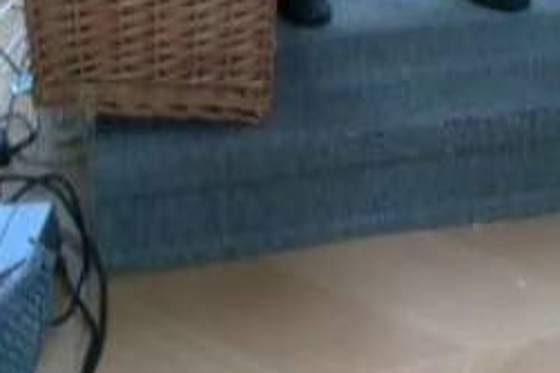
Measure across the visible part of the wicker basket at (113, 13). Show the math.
Physical size: about 29.0 cm
Edges: (25, 8), (275, 25)
Size in the image = sqrt((275 - 25)^2 + (25 - 8)^2) = 251 px
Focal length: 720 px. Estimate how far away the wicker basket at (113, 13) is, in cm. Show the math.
Depth = focal length * physical size / size in the image = 720 * 29.0 / 251 = 83.2 cm
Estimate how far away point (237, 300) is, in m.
0.88
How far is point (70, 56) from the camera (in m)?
0.86
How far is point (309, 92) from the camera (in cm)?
97.7
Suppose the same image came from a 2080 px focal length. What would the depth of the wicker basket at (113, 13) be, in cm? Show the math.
Depth = focal length * physical size / size in the image = 2080 * 29.0 / 251 = 240.3 cm
